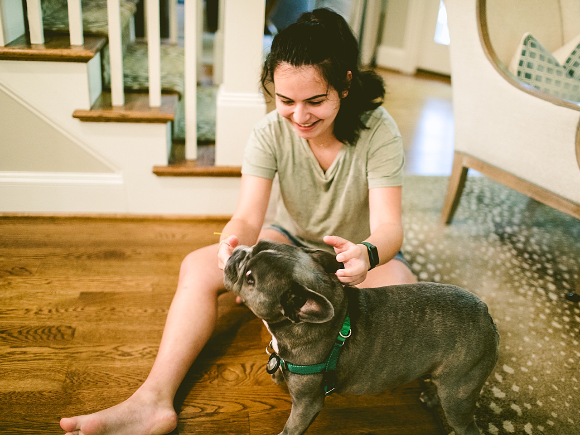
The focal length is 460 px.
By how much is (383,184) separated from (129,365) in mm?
934

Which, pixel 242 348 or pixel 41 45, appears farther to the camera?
pixel 41 45

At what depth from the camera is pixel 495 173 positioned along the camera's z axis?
209 centimetres

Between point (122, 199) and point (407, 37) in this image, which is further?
point (407, 37)

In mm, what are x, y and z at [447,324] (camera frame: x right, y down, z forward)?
(357, 241, 1027)

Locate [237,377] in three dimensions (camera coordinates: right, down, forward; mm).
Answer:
(-158, 485, 1392)

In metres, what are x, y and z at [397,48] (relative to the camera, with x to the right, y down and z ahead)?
(1.25, -1.98, 5.33)

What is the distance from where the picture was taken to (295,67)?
3.70ft

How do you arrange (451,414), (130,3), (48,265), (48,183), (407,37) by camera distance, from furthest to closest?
(407,37) > (130,3) > (48,183) > (48,265) > (451,414)

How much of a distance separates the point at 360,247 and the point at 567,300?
1.27 metres

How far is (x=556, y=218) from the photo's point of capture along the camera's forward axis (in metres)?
2.48

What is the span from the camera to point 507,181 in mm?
2050

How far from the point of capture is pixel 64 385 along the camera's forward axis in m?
1.31

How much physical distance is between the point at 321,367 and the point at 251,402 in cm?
41

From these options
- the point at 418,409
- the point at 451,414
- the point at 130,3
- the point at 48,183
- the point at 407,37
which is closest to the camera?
the point at 451,414

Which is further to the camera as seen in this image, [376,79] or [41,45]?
[41,45]

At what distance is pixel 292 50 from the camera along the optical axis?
3.71 ft

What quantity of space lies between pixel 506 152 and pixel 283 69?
128cm

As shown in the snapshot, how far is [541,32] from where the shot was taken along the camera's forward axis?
7.45ft

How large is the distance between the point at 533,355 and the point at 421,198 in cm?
118

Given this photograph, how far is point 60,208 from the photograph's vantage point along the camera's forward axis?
216 centimetres

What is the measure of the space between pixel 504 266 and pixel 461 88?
2.74ft

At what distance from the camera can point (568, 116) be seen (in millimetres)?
1700
